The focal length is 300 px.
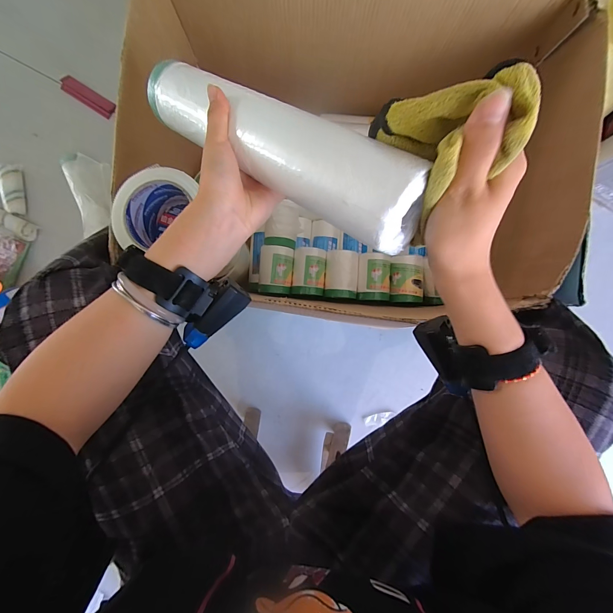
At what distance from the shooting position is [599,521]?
0.687 feet

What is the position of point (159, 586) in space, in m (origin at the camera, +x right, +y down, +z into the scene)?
(-0.140, 0.266, 0.285)

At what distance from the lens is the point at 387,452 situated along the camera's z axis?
15.07 inches

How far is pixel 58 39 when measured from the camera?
114.3 centimetres

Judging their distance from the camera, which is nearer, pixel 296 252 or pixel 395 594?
pixel 395 594

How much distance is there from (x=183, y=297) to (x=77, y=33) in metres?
1.611

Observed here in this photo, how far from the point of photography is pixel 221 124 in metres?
0.257

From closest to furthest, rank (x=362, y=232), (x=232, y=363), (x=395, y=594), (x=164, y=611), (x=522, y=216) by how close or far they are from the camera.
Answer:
(x=362, y=232) < (x=395, y=594) < (x=164, y=611) < (x=522, y=216) < (x=232, y=363)

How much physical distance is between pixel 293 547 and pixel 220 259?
325 millimetres

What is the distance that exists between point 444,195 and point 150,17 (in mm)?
515

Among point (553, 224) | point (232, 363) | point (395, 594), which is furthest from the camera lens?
point (232, 363)

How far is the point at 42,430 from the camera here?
0.674 feet

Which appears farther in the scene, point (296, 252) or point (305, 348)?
point (305, 348)

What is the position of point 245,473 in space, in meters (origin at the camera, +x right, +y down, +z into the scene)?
(-0.078, 0.213, 0.383)

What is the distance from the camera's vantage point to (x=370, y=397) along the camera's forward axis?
0.698 meters

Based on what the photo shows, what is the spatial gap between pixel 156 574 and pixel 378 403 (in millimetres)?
513

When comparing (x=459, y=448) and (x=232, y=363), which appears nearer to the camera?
(x=459, y=448)

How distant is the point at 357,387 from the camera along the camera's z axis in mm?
703

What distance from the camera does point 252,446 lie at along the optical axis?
0.414 metres

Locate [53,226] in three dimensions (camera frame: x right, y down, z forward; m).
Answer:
(-0.602, -0.191, 0.715)

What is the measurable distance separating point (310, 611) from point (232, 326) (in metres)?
0.523

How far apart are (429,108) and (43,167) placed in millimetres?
917

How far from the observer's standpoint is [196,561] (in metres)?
0.314
